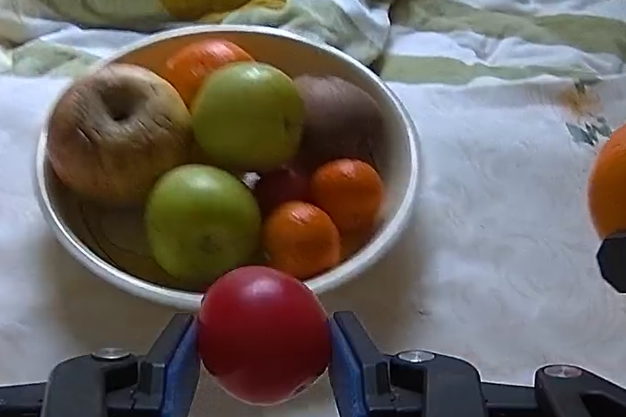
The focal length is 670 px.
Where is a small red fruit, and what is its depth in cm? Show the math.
Location: (263, 330)
Endpoints: (214, 376), (309, 290)
Apparent size = sqrt((309 - 214)^2 + (376 - 290)^2) = 128 px
Physical size: about 2.7 cm
Depth = focal length * physical size / apparent size = 670 * 2.7 / 128 = 14.1 cm
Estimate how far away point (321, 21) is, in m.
0.656
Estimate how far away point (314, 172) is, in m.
0.330
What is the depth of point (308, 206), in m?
0.295
